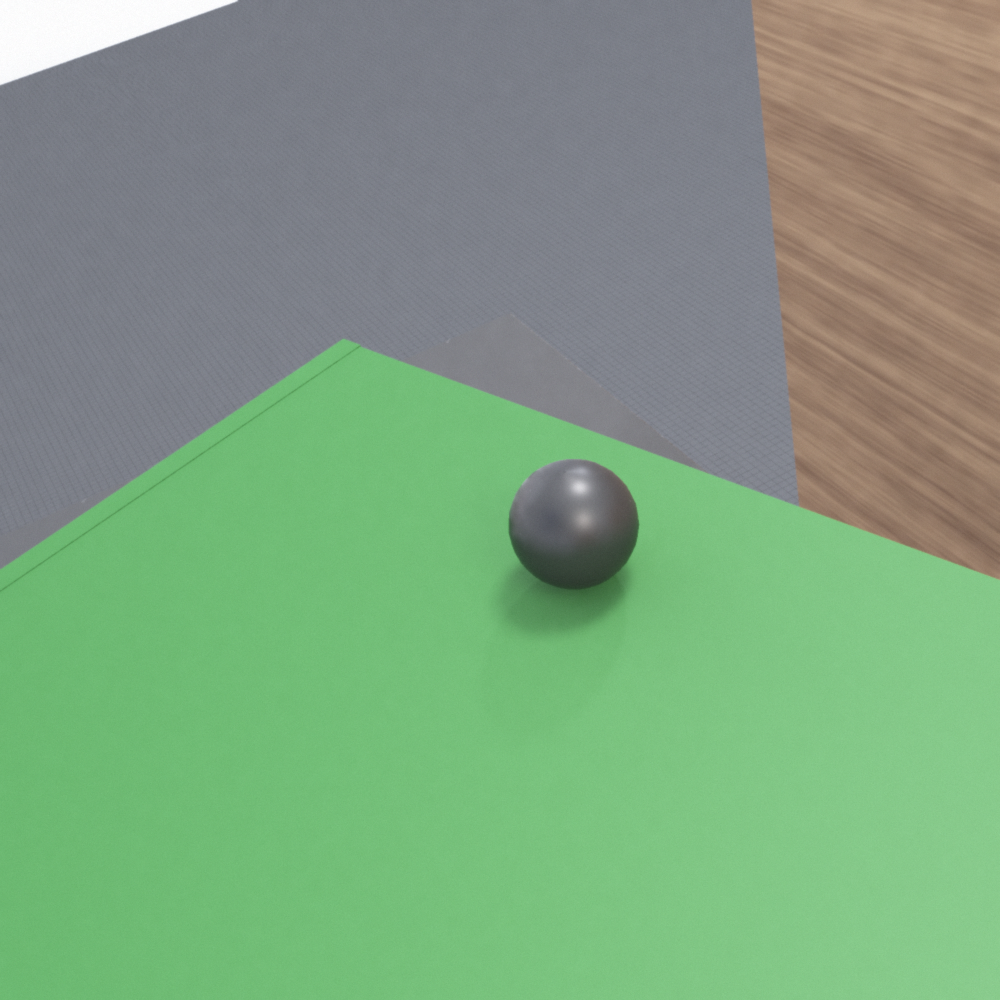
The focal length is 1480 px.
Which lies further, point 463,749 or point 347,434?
point 347,434

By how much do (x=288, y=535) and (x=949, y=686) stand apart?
0.227 metres

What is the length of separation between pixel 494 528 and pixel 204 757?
0.122 meters

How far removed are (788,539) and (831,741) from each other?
3.33 inches

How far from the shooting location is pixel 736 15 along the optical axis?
3721 mm

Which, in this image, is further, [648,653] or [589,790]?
[648,653]

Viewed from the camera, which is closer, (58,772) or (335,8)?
(58,772)

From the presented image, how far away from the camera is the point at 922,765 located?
377 millimetres

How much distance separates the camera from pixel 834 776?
14.97 inches

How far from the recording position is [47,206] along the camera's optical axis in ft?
11.857

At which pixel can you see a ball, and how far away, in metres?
(573, 524), 0.431 metres

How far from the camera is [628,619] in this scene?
1.451 feet

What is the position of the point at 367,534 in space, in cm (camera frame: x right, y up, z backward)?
(-4.5, -1.2, -50.1)

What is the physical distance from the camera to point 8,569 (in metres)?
0.526

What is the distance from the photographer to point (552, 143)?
3.326 m

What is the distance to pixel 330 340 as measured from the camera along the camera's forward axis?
110.72 inches

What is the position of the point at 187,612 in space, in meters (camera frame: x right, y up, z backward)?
(-0.103, -0.037, -0.487)

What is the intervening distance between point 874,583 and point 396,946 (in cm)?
17.4
